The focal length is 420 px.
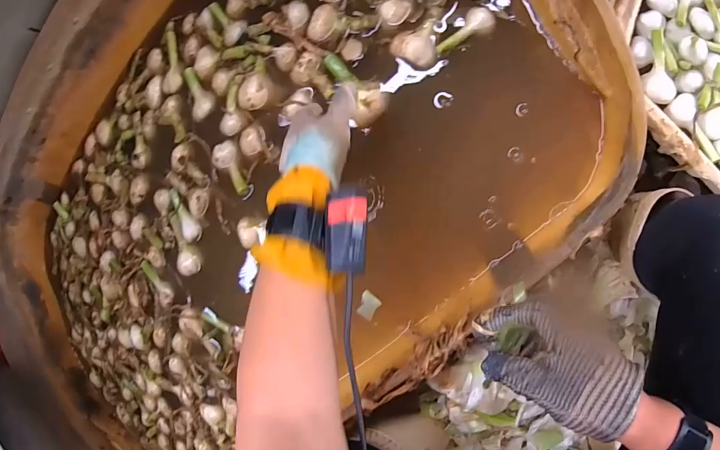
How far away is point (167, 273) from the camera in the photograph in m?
0.657

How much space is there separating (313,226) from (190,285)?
378 mm

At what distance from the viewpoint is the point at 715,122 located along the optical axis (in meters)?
0.388

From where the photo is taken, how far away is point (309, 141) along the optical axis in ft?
1.332

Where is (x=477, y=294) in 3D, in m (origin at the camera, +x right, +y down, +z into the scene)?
(0.131, 0.080, 0.463)

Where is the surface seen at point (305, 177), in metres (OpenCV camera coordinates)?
(-0.051, -0.042, 0.380)

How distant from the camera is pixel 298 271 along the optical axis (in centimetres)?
34.1

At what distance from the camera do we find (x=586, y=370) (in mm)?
236

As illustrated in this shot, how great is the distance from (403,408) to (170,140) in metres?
0.544

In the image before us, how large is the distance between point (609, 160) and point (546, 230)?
11.2 cm

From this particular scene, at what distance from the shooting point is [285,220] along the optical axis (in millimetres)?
362

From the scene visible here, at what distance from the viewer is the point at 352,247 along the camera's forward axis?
344 millimetres

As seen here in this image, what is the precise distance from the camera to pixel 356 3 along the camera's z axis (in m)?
0.509

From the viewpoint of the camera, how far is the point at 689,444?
0.663 feet

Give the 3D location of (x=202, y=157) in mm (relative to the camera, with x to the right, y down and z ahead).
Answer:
(-249, -96, 614)
